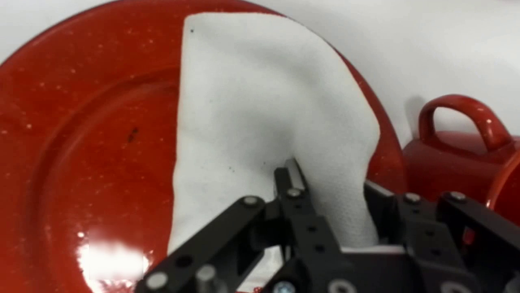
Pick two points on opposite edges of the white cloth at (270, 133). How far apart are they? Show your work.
Physical size: about 10.6 cm
Opposite edges: (177, 132), (378, 136)
Size in the image = sqrt((378 - 177)^2 + (136 - 132)^2) = 201 px
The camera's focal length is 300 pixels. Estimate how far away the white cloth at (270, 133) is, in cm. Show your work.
Depth = focal length * physical size / size in the image = 300 * 10.6 / 201 = 15.8 cm
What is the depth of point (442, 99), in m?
0.18
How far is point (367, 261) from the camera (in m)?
0.09
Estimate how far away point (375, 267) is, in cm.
8.6
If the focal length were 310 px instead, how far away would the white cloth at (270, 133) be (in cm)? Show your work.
Depth = focal length * physical size / size in the image = 310 * 10.6 / 201 = 16.3 cm
